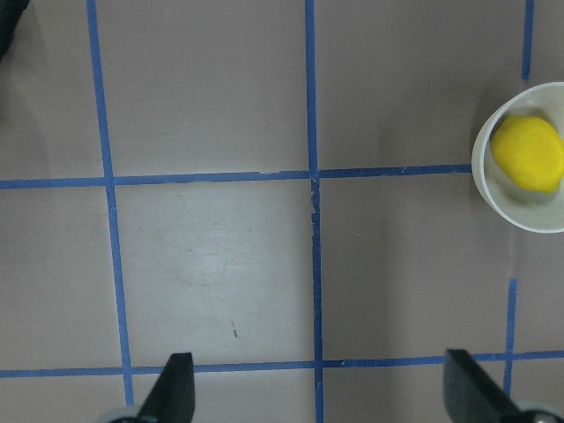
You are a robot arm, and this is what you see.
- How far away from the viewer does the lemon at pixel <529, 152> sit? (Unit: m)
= 0.422
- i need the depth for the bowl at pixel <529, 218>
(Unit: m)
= 0.451
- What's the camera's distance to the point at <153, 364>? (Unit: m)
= 0.514
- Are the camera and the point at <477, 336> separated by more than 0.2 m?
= Yes.
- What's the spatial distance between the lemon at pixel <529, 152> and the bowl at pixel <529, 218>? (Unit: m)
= 0.077
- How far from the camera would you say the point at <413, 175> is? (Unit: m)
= 0.480
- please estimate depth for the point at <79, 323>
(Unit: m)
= 0.505
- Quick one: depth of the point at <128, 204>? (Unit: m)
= 0.482
